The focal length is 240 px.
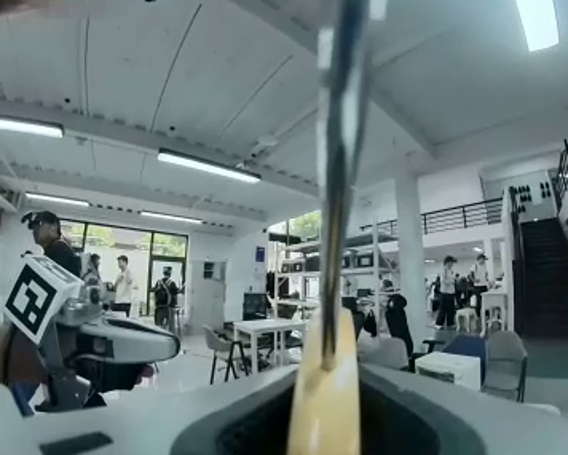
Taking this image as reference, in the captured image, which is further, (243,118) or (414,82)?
(243,118)

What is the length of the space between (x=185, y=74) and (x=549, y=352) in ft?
15.59

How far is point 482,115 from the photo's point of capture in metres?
1.76

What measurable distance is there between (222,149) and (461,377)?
129.79 inches

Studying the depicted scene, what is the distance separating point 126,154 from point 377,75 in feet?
10.26

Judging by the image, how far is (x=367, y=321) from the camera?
2.25 meters

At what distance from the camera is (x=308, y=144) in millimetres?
2755

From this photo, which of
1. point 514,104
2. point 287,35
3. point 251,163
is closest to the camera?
point 287,35

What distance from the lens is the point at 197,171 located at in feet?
11.66

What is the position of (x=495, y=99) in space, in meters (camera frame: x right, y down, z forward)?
(1.820, -1.219, 1.526)

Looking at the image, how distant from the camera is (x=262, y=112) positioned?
2.27 meters

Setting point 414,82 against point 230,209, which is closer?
point 414,82

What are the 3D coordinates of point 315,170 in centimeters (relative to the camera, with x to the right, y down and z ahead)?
(42.6, -82.1, 337.3)

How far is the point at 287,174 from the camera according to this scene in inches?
141.64

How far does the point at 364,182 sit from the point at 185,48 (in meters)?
2.59

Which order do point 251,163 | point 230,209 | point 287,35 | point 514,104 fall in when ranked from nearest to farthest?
point 287,35
point 514,104
point 251,163
point 230,209

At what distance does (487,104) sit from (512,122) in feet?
1.50

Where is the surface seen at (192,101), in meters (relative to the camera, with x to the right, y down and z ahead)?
(-0.877, -1.165, 2.132)

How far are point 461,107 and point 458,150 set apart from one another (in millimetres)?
601

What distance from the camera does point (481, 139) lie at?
198.1 cm

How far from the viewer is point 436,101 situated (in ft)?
5.81

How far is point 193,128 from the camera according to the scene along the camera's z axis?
8.387 ft

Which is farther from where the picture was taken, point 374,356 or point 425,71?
point 374,356
